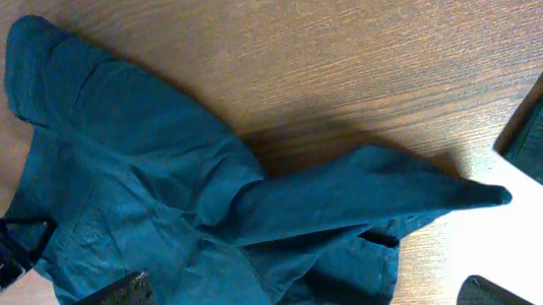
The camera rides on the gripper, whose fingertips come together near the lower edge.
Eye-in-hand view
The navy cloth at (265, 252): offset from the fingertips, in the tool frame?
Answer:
Left: 3.4 cm, then down: 10.9 cm, then forward: 15.4 cm.
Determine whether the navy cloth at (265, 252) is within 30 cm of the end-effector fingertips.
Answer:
Yes.
